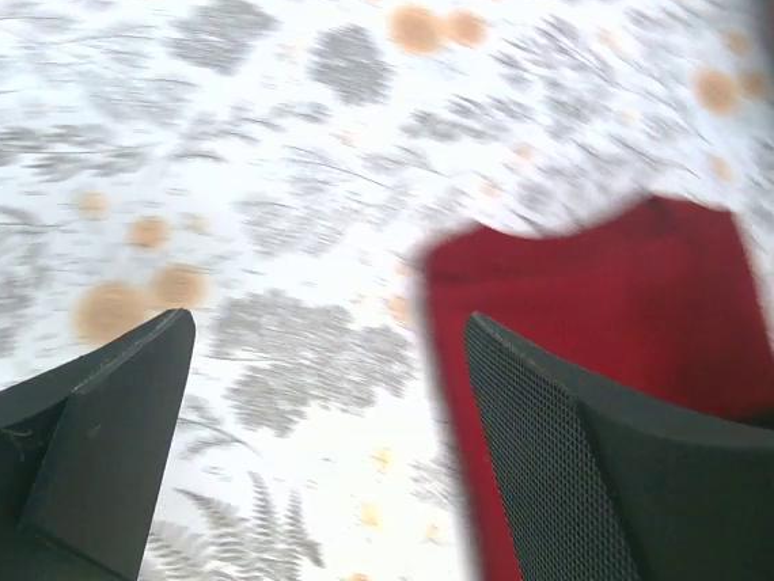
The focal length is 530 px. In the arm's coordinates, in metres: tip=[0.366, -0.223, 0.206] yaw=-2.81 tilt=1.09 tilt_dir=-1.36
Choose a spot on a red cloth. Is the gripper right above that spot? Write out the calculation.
Red cloth: at (642, 299)
Where the gripper would land: (257, 347)
Gap right in the image ≈ 0.280 m
Gap up in the image ≈ 0.039 m
Image right, in the arm's axes = (cos(yaw), sin(yaw)) = (cos(-2.81), sin(-2.81)) = (-0.946, -0.326)
Image up, in the arm's axes = (-sin(yaw), cos(yaw)) = (0.326, -0.946)
Move = gap right * image right + gap up * image up = 0.280 * (-0.946, -0.326) + 0.039 * (0.326, -0.946) = (-0.252, -0.128) m
Target = tip + move = (0.366, -0.223) + (-0.252, -0.128) = (0.114, -0.351) m
Distance to move = sqrt((-0.252)^2 + (-0.128)^2) = 0.283 m
Lined up (within 0.02 m)? 0.283 >= 0.02, so no
